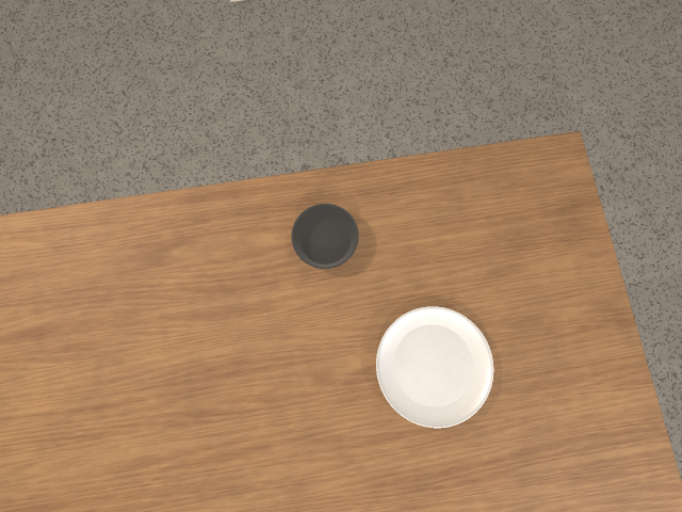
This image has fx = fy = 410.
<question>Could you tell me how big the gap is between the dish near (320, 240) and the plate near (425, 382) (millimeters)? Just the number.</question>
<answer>115</answer>
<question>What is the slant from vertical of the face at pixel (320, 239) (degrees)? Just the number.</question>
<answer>90</answer>
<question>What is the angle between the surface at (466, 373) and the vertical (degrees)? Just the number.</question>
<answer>90</answer>
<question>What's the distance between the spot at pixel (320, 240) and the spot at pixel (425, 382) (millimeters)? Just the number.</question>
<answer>269</answer>
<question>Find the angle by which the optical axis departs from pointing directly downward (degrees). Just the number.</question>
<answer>11</answer>
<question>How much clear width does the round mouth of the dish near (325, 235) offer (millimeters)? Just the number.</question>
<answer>98</answer>
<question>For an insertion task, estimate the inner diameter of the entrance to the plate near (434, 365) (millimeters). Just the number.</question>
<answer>170</answer>
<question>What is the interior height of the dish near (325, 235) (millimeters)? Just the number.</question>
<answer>25</answer>
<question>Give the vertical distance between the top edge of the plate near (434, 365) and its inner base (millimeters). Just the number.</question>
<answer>11</answer>
